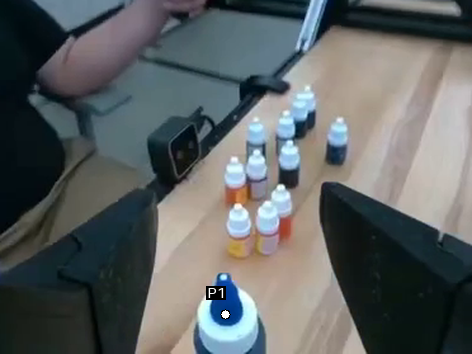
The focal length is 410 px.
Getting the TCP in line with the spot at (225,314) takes zero centimetres left and eight centimetres down.
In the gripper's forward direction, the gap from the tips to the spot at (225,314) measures four centimetres.
